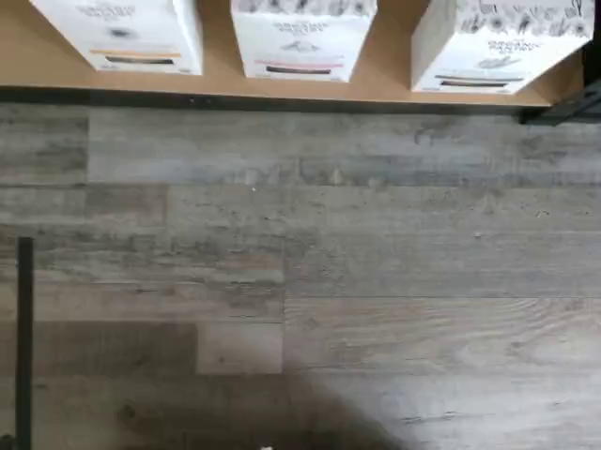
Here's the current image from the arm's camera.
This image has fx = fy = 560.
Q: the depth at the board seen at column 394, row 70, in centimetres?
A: About 66.4 cm.
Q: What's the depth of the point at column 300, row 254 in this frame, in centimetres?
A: Maybe 71.6 cm.
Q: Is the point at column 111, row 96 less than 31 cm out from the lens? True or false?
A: False.
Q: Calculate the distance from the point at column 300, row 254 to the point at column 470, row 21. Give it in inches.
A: I get 13.6 in.
